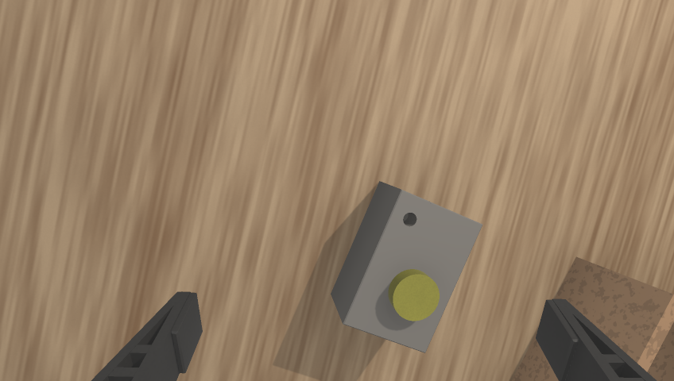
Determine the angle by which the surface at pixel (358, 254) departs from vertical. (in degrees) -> 0 deg
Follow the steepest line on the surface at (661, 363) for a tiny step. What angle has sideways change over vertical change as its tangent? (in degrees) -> 90 deg
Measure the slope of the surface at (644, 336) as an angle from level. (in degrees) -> 90 deg
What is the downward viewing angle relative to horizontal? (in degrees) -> 79 deg
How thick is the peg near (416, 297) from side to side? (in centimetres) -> 2 centimetres
